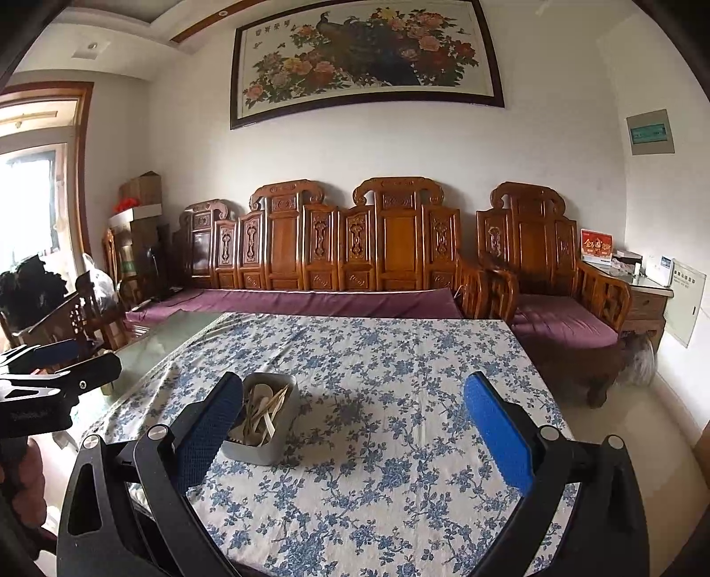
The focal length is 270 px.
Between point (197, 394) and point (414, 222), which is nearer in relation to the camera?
point (197, 394)

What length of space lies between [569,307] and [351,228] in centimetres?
129.9

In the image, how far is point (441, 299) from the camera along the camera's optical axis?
4.392 ft

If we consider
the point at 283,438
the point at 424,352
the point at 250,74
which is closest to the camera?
the point at 283,438

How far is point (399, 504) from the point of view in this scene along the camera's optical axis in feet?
1.038

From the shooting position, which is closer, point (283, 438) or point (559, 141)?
point (283, 438)

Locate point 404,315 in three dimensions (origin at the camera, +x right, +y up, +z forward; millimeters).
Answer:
(227, -72, 1206)

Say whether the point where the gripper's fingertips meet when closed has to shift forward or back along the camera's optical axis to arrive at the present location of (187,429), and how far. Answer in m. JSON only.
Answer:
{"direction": "back", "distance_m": 0.058}

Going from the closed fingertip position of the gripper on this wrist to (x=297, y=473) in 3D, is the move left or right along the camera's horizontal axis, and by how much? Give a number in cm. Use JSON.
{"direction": "left", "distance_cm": 9.4}

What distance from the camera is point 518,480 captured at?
0.059 metres

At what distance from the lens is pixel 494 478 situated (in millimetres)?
329

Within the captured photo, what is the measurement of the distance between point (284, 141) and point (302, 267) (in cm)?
84.5

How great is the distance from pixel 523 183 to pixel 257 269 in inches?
69.40

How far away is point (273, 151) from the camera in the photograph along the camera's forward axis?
1.551 metres

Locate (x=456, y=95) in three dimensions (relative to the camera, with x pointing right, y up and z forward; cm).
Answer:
(60.7, 120.6, 119.5)

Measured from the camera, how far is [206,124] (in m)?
1.549

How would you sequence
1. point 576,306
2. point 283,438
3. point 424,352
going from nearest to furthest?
point 283,438, point 424,352, point 576,306

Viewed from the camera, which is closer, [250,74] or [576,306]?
[576,306]

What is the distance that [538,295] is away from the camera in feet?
4.251

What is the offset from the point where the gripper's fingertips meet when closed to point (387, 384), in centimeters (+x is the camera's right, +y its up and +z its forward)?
(7.6, -15.6, 47.2)

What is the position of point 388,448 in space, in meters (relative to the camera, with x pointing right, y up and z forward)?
(0.061, -0.260, 0.424)

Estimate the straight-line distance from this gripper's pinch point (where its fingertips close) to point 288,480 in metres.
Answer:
0.363

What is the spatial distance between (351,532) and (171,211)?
94.81 inches

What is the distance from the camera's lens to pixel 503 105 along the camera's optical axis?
1.147 meters

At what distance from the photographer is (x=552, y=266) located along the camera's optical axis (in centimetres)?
130.1

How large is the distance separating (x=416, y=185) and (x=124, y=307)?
2.054 meters

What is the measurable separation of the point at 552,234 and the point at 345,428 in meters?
1.575
